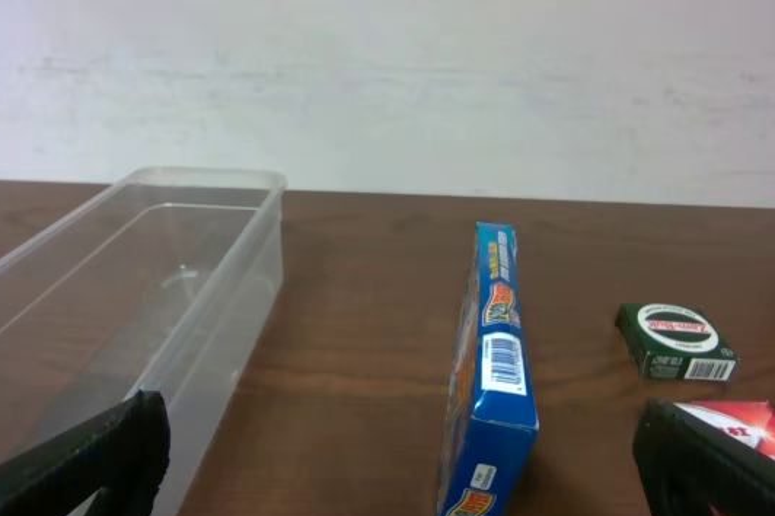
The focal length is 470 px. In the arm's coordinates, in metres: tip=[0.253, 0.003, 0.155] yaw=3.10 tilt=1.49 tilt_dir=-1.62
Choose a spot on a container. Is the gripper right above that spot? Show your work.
Container: at (118, 308)
Spot straight below the gripper: below the picture
Gap right in the picture ≈ -0.222 m
Gap up in the picture ≈ 0.235 m
Picture right, in the arm's axes = (cos(yaw), sin(yaw)) = (cos(3.10), sin(3.10)) = (-0.999, 0.042)
Picture up, in the arm's axes = (-sin(yaw), cos(yaw)) = (-0.042, -0.999)
Move = gap right × picture right + gap up × picture up = -0.222 × (-0.999, 0.042) + 0.235 × (-0.042, -0.999) = (0.212, -0.244) m
Target = tip + move = (0.253, 0.003) + (0.212, -0.244) = (0.465, -0.241) m
Length of the move = √(0.212² + (-0.244)²) = 0.323 m
Lined up (within 0.02 m)? 0.323 ≥ 0.02, so no
